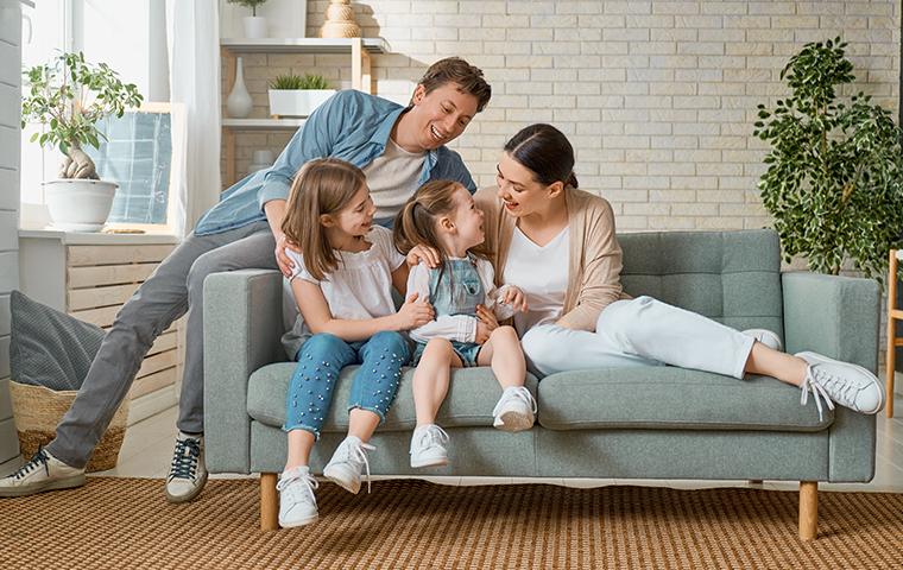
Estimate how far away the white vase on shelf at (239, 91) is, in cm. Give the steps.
Endpoints: (241, 56), (237, 118)
Real size ≈ 33.3 cm
Size in the image = √((241 − 237)² + (118 − 56)²) = 62 px
Focal length ≈ 1090 px
Depth = focal length × real size ÷ size in the image = 1090 × 33.3 ÷ 62 = 585.4 cm
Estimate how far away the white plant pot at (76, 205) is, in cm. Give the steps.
Endpoints: (43, 188), (117, 188)
Real size ≈ 27.3 cm
Size in the image = 117 − 43 = 74 px
Depth = focal length × real size ÷ size in the image = 1090 × 27.3 ÷ 74 = 402.1 cm
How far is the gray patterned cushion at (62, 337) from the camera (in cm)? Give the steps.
Endpoints: (10, 296), (103, 338)
Real size ≈ 30.1 cm
Size in the image = √((103 − 10)² + (338 − 296)²) = 102 px
Depth = focal length × real size ÷ size in the image = 1090 × 30.1 ÷ 102 = 321.7 cm
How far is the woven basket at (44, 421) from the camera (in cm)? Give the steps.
Endpoints: (13, 418), (125, 435)
Real size ≈ 32.9 cm
Size in the image = √((125 − 13)² + (435 − 418)²) = 113 px
Depth = focal length × real size ÷ size in the image = 1090 × 32.9 ÷ 113 = 317.4 cm
